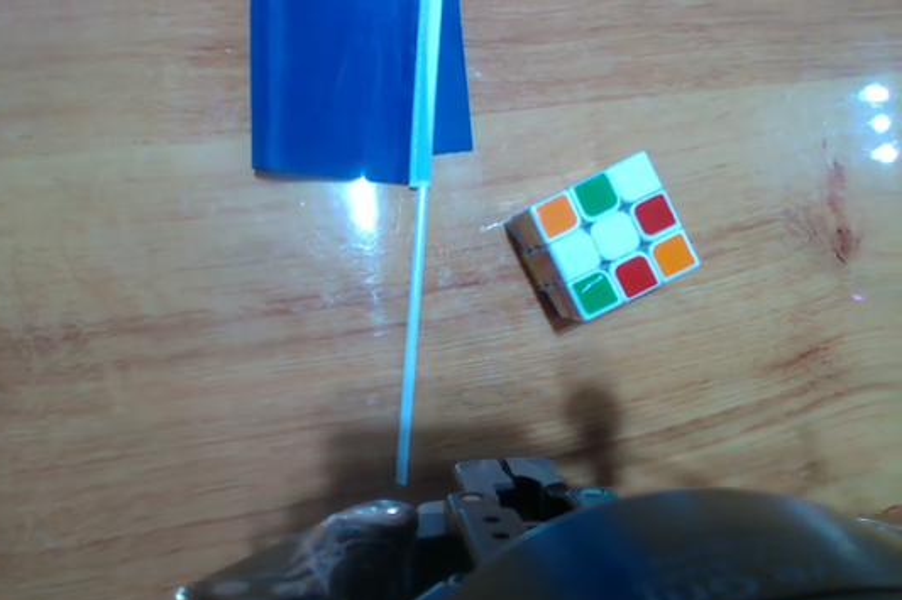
the small multicoloured cube at pixel (603, 242) depth (centimetres)	32.6
width across the small multicoloured cube at pixel (603, 242) (centimetres)	7.3
